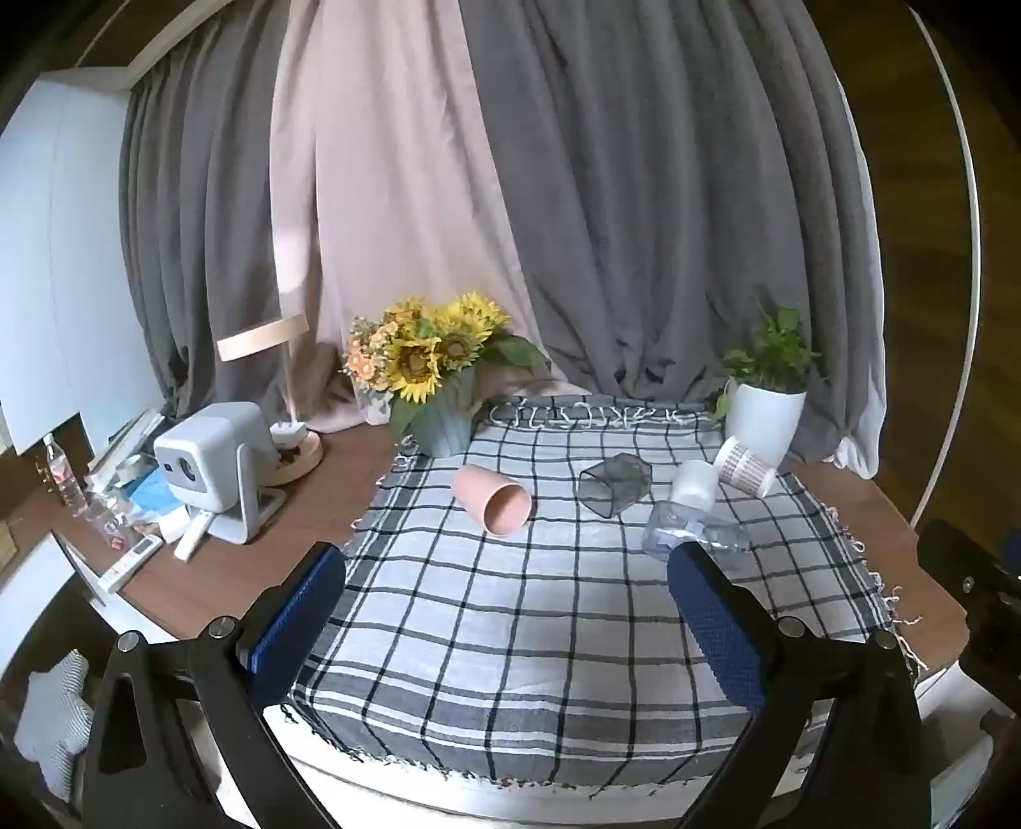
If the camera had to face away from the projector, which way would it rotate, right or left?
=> Right
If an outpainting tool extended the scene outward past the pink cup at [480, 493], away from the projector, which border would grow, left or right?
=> Right
